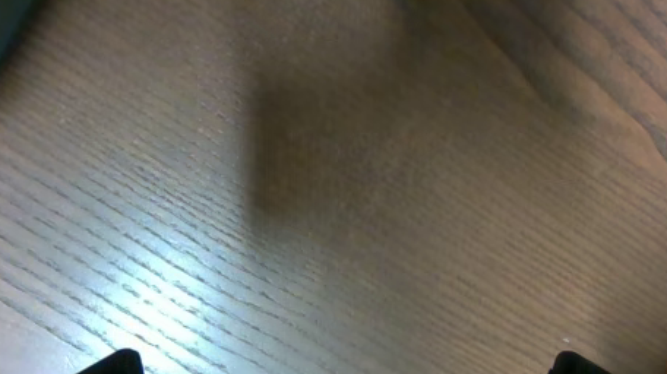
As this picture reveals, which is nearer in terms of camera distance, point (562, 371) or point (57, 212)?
point (562, 371)

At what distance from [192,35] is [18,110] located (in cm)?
7.0

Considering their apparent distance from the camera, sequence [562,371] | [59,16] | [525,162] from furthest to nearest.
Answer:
[525,162]
[59,16]
[562,371]

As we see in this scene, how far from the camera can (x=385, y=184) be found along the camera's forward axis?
194 mm

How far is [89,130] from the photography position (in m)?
0.18

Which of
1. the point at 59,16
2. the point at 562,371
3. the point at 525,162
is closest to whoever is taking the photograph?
the point at 562,371

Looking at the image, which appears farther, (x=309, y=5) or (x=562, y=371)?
(x=309, y=5)

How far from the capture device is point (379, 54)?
19.0 centimetres

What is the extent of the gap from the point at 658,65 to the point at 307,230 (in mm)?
167

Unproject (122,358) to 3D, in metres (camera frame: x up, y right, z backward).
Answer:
(-0.032, -0.040, -0.088)

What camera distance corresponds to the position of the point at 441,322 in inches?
7.92

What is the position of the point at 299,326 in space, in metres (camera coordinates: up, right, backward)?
(-0.058, -0.014, -0.195)

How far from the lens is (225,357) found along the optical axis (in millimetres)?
192

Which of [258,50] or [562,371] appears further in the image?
[258,50]

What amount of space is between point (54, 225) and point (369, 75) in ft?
0.44

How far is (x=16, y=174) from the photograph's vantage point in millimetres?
179

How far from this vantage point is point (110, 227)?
0.18 metres

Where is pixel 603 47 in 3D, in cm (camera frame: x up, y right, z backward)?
(5.9, 11.4, -20.0)

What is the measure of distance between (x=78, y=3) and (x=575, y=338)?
246mm

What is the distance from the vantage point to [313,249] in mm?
193

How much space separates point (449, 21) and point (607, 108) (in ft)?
0.26

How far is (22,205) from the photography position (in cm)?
18.0

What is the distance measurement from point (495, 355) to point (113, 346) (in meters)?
0.16
